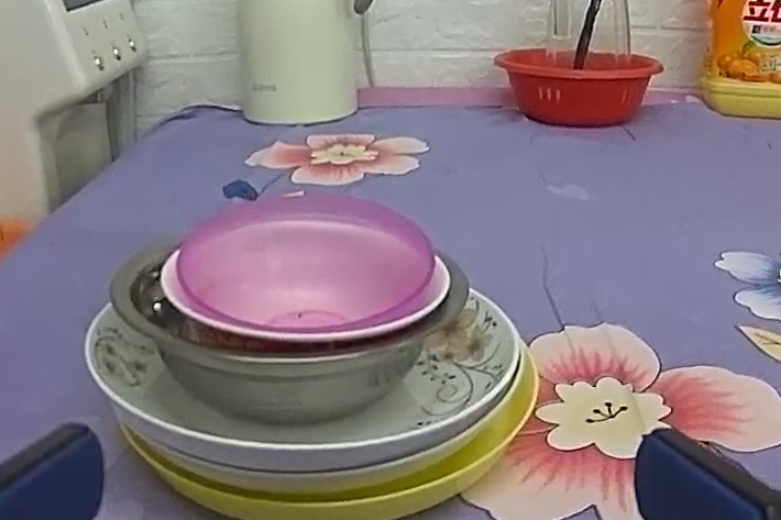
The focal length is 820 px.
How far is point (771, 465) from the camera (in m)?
0.294
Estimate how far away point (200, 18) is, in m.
0.975
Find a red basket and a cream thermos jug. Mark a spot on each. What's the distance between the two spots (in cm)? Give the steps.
Red basket: pixel (605, 91), depth ≈ 80.4 cm
Cream thermos jug: pixel (299, 12), depth ≈ 83.8 cm
Offset in the image plane ≈ 32.5 cm
Depth offset = 83.8 - 80.4 = 3.4 cm
Total distance = √(offset in the image plane² + depth offset²) = √(32.5² + 3.4²) = 32.7 cm
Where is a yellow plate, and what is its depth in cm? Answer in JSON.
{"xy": [476, 454], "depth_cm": 28.6}
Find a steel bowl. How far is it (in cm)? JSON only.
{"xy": [251, 379], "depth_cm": 27.7}
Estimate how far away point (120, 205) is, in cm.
62.3
